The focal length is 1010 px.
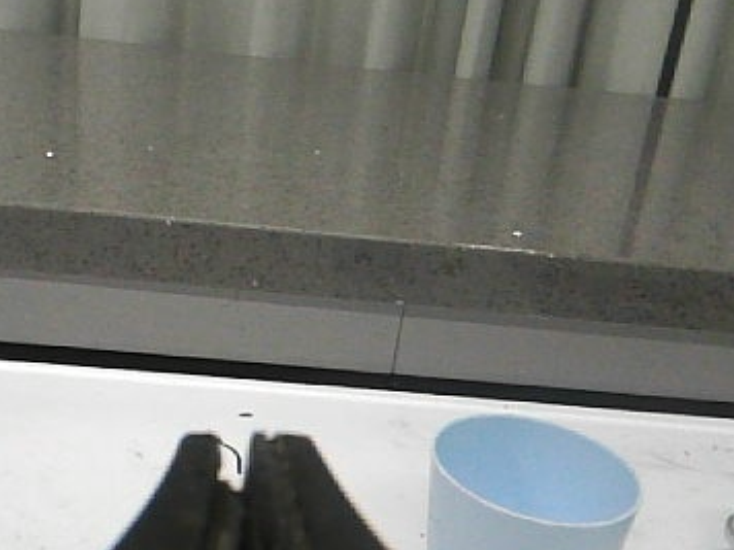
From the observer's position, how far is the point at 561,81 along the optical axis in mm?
1212

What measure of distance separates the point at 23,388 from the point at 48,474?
3.54 inches

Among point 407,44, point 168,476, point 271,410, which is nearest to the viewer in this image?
point 168,476

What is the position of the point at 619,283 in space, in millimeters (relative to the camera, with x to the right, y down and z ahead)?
(142, 5, 596)

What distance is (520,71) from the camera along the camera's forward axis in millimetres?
1220

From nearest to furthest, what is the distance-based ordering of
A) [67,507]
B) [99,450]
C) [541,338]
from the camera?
[67,507], [99,450], [541,338]

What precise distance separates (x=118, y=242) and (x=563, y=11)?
2.534ft

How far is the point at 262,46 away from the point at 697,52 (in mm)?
499

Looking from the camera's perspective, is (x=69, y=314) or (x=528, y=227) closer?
(x=69, y=314)

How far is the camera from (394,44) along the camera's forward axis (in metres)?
1.161

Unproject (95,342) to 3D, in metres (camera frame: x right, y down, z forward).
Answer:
(-0.161, 0.040, 0.587)

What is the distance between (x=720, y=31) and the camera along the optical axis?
1.215 metres

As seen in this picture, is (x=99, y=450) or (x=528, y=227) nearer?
(x=99, y=450)

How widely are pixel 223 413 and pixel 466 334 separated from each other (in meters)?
0.156

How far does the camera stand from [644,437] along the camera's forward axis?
602 mm

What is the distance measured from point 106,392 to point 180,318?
0.207 ft

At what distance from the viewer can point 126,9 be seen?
3.630ft

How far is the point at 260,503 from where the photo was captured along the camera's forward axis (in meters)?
0.110

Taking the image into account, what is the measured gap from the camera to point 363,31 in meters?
1.166

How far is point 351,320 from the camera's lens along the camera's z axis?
1.976 ft

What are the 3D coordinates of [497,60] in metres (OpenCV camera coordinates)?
(0.152, -0.252, 1.214)

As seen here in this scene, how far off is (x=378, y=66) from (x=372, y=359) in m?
0.627
